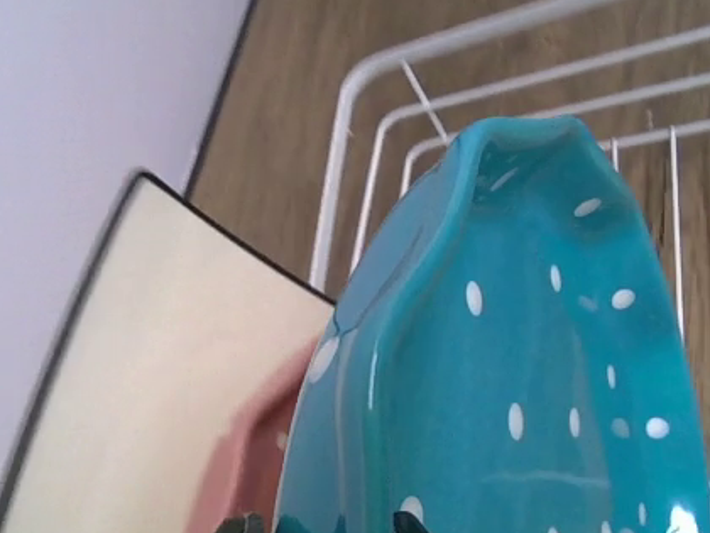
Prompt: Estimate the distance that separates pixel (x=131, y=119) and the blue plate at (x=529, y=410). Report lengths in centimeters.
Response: Approximately 54.0 cm

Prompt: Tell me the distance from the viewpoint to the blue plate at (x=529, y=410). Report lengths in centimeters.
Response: Approximately 16.3 cm

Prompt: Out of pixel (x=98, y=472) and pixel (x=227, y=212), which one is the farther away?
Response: Pixel (x=227, y=212)

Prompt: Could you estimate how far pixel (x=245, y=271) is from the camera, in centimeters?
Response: Approximately 27.2 cm

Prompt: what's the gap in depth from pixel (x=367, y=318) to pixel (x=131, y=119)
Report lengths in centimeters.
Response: Approximately 51.6 cm

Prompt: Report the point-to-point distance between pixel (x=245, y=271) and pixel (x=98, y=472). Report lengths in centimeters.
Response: Approximately 10.0 cm

